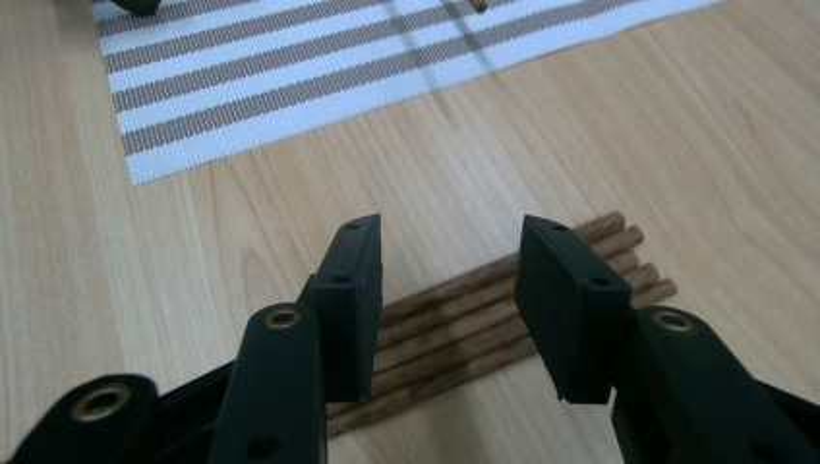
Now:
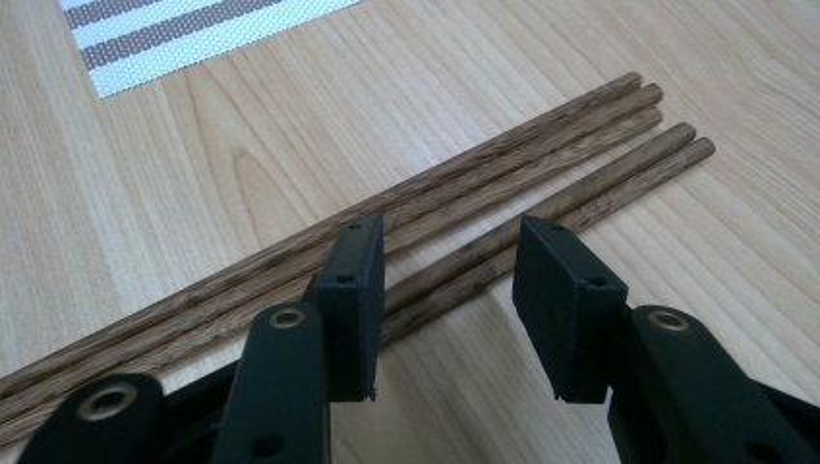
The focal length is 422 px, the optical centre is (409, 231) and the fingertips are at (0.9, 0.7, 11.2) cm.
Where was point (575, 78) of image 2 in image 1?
[566, 208]
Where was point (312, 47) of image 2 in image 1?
[327, 151]
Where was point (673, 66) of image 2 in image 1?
[661, 204]
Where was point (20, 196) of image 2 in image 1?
[54, 276]
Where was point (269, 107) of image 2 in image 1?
[281, 210]
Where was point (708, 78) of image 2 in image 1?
[692, 220]
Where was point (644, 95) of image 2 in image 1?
[626, 238]
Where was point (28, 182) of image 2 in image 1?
[62, 263]
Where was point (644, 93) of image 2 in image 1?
[626, 236]
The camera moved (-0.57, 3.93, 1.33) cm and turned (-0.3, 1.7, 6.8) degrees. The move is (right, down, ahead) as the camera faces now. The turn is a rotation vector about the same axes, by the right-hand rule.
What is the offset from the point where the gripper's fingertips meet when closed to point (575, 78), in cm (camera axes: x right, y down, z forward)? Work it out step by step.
Match in image 1: (566, 208)
Lens distortion: small
Corrected for the turn = (566, 208) rotated by (0.3, -1.7, -6.8) degrees = (548, 189)
Disparity in y = 189 - 78 = 111 px
Pixels from centre = 189 - 231 = -42 px
Depth = (focal length · move down - pixels from centre · move ahead) / disparity = (422 · 3.93 - (-42) · 1.33) / 111 = (1658.46 - (-55.86)) / 111 = 1714.32 / 111 = 15.4 cm
Right of the camera = (x - centre x) · depth / focal length = (575 - 409) · 15.4 / 422 = 6.1 cm
Down from the camera = (y - centre y) · depth / focal length = (78 - 231) · 15.4 / 422 = -5.6 cm
From the fingertips = (right, down, depth) - fingertips = (6.1, -5.6, 15.4) - (0.9, 0.7, 11.2) = (5.2, -6.3, 4.2) cm
Between the fingers? no
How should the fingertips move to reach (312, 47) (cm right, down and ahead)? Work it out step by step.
Match in image 1: (327, 151)
Lens distortion: small
Corrected for the turn = (327, 151) rotated by (0.3, -1.7, -6.8) degrees = (305, 159)
Disparity in y = 159 - 47 = 112 px
Pixels from centre = 159 - 231 = -72 px
Depth = (focal length · move down - pixels from centre · move ahead) / disparity = (422 · 3.93 - (-72) · 1.33) / 112 = (1658.46 - (-95.76)) / 112 = 1754.22 / 112 = 15.7 cm
Right of the camera = (x - centre x) · depth / focal length = (312 - 409) · 15.7 / 422 = -3.6 cm
Down from the camera = (y - centre y) · depth / focal length = (47 - 231) · 15.7 / 422 = -6.8 cm
From the fingertips = (right, down, depth) - fingertips = (-3.6, -6.8, 15.7) - (0.9, 0.7, 11.2) = (-4.5, -7.5, 4.5) cm
Between the fingers? no
